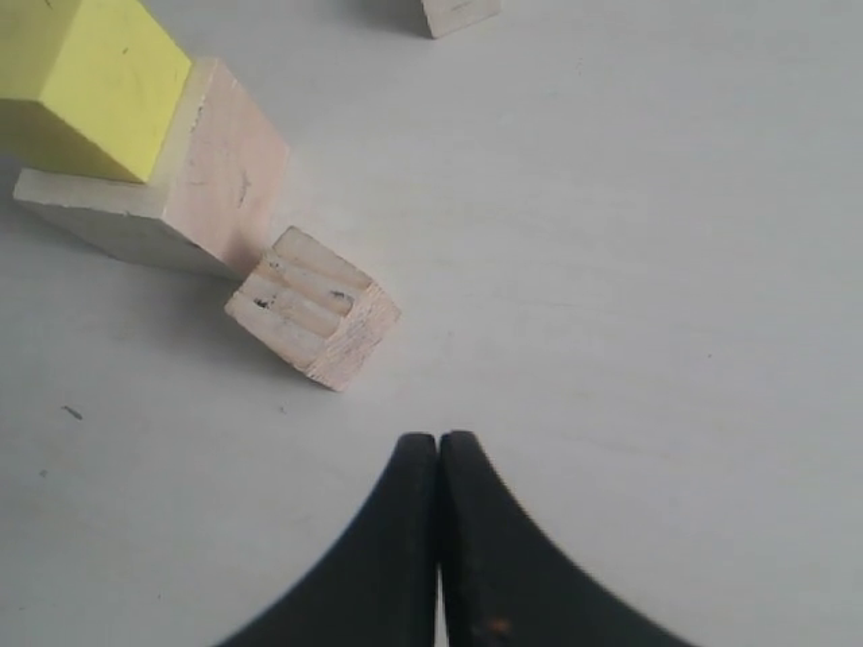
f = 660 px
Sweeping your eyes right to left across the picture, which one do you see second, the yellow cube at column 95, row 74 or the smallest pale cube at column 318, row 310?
the yellow cube

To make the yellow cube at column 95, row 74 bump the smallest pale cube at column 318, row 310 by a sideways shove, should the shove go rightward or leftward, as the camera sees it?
rightward

